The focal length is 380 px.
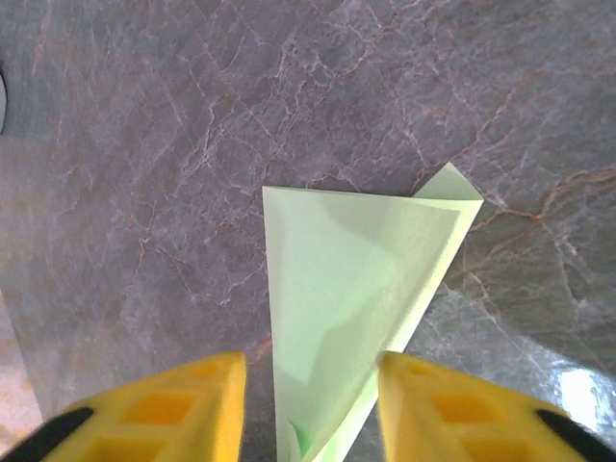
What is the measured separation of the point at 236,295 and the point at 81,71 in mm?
171

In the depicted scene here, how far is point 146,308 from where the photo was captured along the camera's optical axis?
0.785 feet

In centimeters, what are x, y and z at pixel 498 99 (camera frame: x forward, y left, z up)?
(9.2, -4.6, 3.2)

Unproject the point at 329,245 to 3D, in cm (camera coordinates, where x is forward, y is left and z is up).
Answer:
(13.4, -0.6, -0.6)

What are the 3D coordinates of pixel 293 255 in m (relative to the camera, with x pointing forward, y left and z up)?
(0.147, 0.007, -0.011)

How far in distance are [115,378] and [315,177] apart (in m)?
0.272

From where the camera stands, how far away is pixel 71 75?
235 millimetres

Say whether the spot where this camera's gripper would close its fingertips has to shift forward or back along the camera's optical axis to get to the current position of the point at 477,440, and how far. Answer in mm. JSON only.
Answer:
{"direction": "back", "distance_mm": 35}

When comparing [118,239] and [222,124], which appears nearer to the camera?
[222,124]

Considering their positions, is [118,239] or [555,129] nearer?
[555,129]

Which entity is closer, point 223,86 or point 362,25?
point 362,25

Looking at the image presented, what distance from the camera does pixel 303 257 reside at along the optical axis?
14.3cm

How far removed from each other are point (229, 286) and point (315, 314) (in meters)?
0.052

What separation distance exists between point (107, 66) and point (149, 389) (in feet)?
0.649

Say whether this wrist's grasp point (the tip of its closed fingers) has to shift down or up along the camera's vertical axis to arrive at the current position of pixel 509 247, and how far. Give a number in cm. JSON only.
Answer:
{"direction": "up", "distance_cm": 3.0}

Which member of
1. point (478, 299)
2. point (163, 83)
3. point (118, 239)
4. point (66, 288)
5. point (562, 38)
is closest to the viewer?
point (562, 38)

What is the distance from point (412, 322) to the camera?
0.121m

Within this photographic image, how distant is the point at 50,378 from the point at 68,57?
0.387 m

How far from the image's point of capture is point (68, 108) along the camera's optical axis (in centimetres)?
24.9

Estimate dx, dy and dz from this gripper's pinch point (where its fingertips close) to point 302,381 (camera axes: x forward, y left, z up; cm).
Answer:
(6.6, 0.4, -3.0)

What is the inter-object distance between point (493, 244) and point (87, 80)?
241 mm

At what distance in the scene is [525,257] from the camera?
0.316 ft

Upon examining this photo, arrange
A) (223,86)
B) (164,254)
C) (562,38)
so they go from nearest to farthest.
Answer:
(562,38)
(223,86)
(164,254)

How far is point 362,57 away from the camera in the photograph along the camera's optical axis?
0.112 meters

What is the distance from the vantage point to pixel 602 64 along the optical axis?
0.079 m

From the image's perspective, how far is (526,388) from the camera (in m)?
0.103

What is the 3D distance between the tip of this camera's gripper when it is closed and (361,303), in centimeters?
4.2
